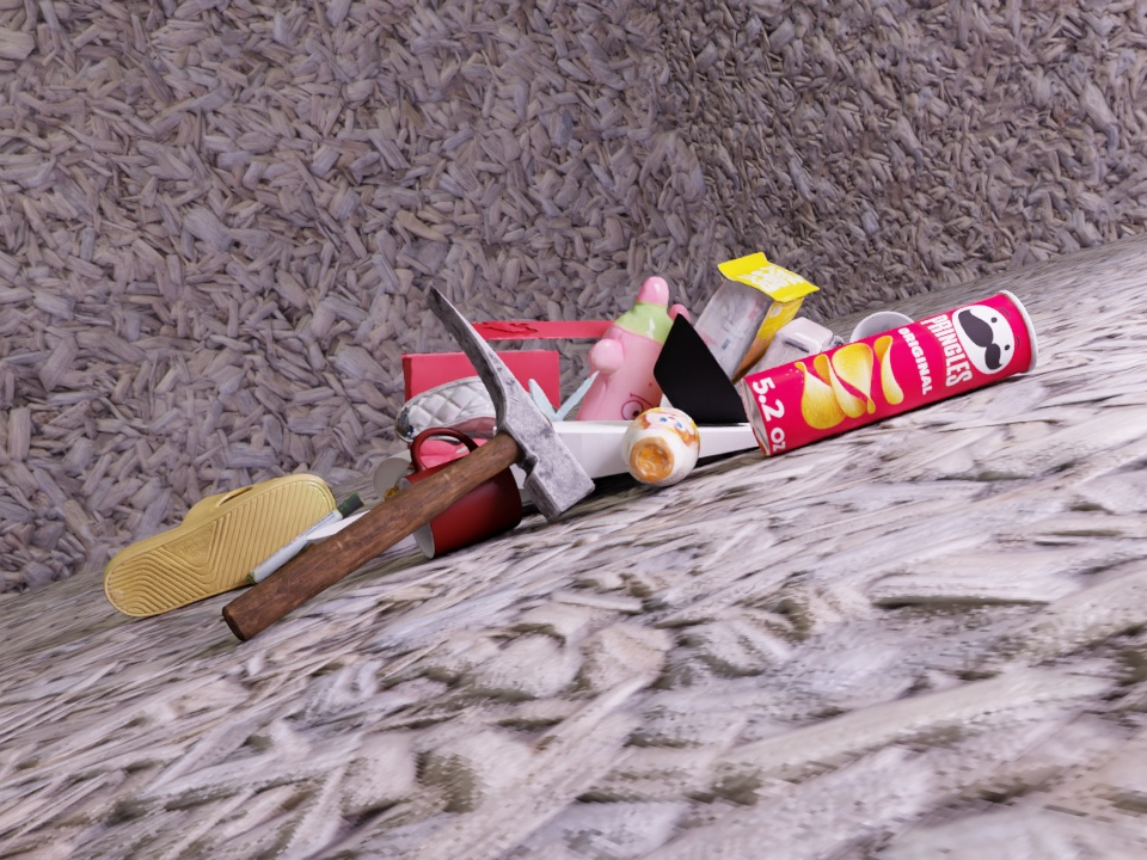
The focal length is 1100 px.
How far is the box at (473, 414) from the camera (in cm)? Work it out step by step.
Edge pixels: (374, 470), (558, 376)
Real span parallel to the image plane ~ 29.6 cm
Span in the image = sqrt((558 - 374)**2 + (470 - 376)**2) = 207 px
Depth = focal length * real span / span in the image = 1100 * 29.6 / 207 = 157.3 cm
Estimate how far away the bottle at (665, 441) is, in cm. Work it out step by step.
Edge pixels: (660, 406), (660, 486)
Real span parallel to the image plane ~ 6.5 cm
Span in the image = 486 - 406 = 80 px
Depth = focal length * real span / span in the image = 1100 * 6.5 / 80 = 89.4 cm
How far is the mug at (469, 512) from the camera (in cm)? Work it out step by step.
Edge pixels: (432, 427), (470, 545)
Real span parallel to the image plane ~ 10.5 cm
Span in the image = sqrt((470 - 432)**2 + (545 - 427)**2) = 124 px
Depth = focal length * real span / span in the image = 1100 * 10.5 / 124 = 93.1 cm
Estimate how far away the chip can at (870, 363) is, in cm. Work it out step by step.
Edge pixels: (748, 419), (1032, 325)
Real span parallel to the image plane ~ 24.0 cm
Span in the image = sqrt((1032 - 748)**2 + (419 - 325)**2) = 299 px
Depth = focal length * real span / span in the image = 1100 * 24.0 / 299 = 88.3 cm
